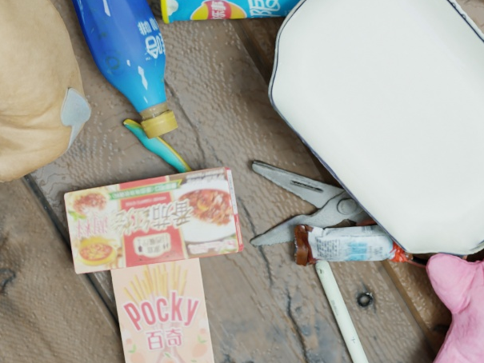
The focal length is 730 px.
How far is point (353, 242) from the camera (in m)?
0.648
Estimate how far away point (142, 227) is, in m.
0.638
